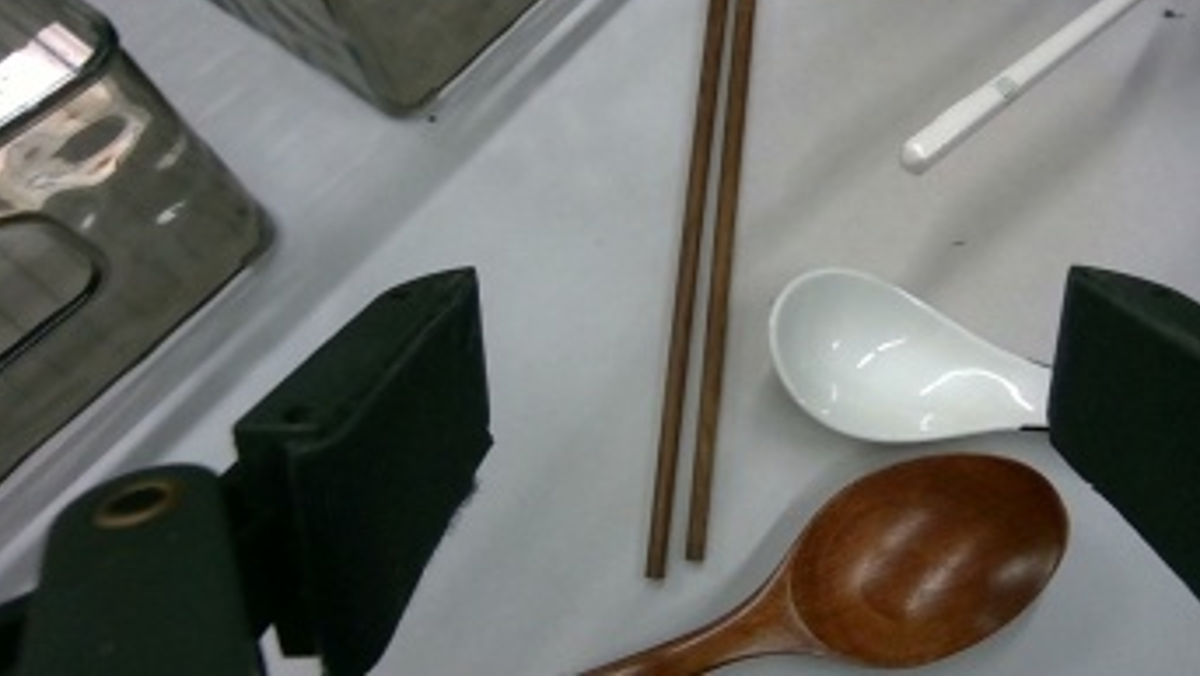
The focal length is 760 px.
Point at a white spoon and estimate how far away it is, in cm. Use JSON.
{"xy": [886, 369], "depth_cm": 19.0}
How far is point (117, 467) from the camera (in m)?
0.182
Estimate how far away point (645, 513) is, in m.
0.184
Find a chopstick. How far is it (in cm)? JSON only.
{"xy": [718, 12], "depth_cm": 24.9}
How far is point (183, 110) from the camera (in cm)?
22.9
